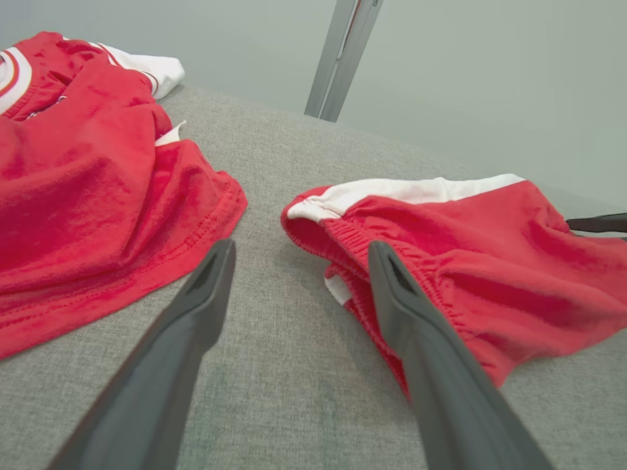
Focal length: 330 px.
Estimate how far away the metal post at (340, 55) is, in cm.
65.1
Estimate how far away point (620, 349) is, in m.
0.218
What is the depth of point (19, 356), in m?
0.126
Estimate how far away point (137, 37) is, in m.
0.608
